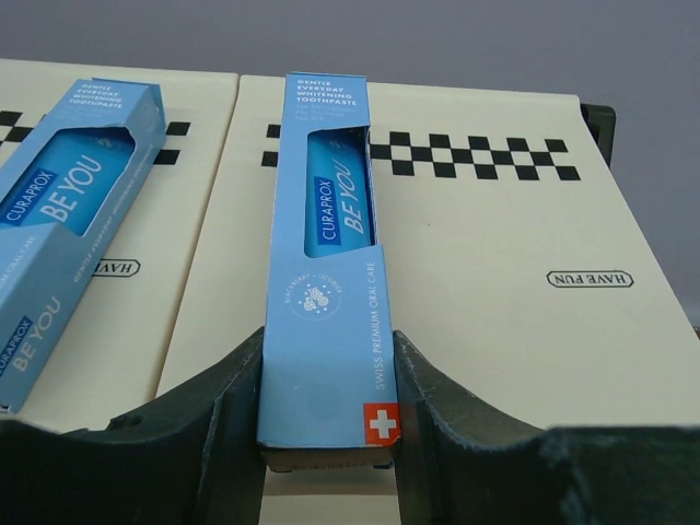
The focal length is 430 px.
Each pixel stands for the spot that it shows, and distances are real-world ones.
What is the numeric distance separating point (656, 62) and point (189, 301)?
0.442 metres

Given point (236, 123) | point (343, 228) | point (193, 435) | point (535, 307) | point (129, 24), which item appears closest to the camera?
point (193, 435)

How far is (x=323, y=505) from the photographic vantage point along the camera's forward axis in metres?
0.147

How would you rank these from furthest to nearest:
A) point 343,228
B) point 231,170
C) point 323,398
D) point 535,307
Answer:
point 231,170 > point 535,307 > point 343,228 > point 323,398

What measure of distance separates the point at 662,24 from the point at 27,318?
47.7cm

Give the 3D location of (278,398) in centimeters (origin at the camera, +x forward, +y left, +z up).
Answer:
(10.8, 2.0, -3.4)

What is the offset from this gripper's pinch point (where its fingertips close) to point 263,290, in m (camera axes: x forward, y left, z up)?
(0.040, 0.033, 0.014)

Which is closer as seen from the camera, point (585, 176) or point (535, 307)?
point (535, 307)

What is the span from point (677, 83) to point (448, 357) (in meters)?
0.402

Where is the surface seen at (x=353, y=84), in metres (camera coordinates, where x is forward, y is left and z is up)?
(0.189, 0.001, 0.080)

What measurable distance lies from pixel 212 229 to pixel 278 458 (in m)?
0.128

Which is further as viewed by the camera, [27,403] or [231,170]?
[231,170]

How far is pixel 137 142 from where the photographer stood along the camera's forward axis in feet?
0.694

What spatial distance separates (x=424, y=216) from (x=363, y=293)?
0.106 metres

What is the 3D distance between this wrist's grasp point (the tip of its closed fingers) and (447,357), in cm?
5.5

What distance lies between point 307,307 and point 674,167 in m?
0.530

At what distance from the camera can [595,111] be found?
287mm

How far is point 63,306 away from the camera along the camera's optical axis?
168 mm

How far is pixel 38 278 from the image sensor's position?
154 millimetres

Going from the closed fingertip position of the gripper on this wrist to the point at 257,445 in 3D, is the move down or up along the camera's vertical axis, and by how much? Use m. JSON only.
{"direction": "down", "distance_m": 0.018}

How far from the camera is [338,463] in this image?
11.3cm

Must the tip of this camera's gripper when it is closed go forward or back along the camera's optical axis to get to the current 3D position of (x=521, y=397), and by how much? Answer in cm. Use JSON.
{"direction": "forward", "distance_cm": 1.8}

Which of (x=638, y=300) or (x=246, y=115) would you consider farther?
(x=246, y=115)

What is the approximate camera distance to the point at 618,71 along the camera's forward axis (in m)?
0.388

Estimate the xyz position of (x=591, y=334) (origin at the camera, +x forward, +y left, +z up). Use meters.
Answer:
(0.186, -0.103, -0.030)

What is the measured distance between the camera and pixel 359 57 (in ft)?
1.246

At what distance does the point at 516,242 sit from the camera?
21.6 centimetres
